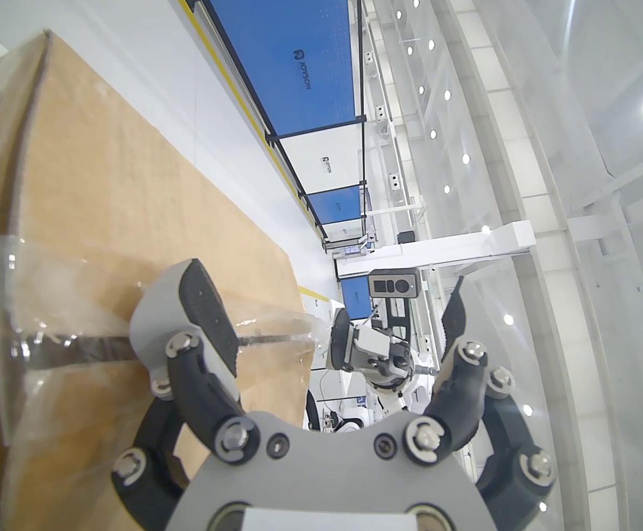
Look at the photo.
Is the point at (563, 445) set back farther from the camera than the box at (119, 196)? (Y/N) Y
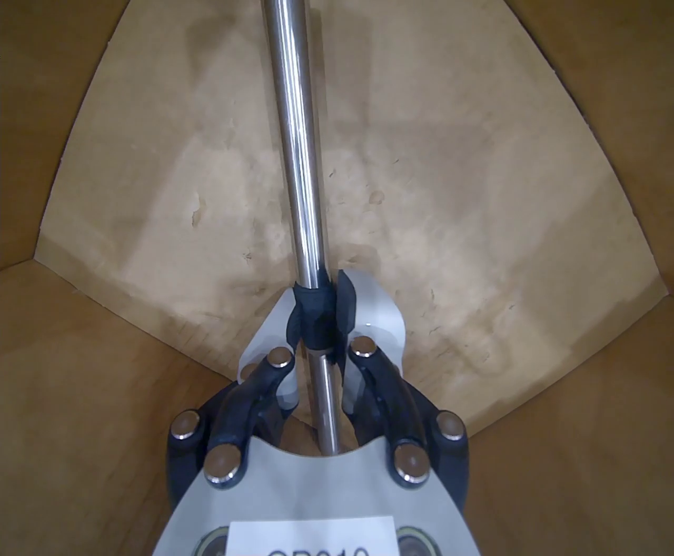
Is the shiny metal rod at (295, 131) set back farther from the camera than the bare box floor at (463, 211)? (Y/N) N
